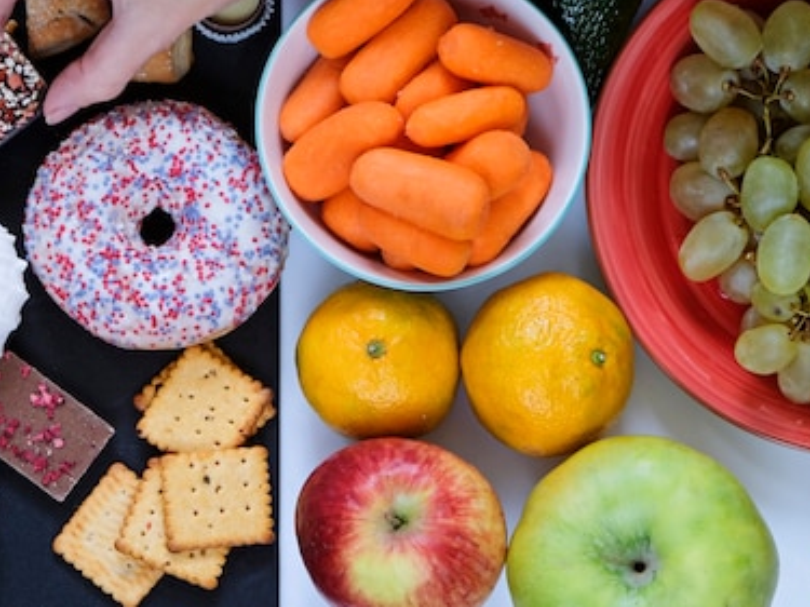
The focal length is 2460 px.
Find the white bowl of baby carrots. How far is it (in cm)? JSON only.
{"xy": [424, 126], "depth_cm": 79.1}
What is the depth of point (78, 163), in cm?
84.0
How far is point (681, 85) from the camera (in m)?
0.811
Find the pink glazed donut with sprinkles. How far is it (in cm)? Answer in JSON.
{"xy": [154, 227], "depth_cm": 87.2}
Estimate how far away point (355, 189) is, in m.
0.794
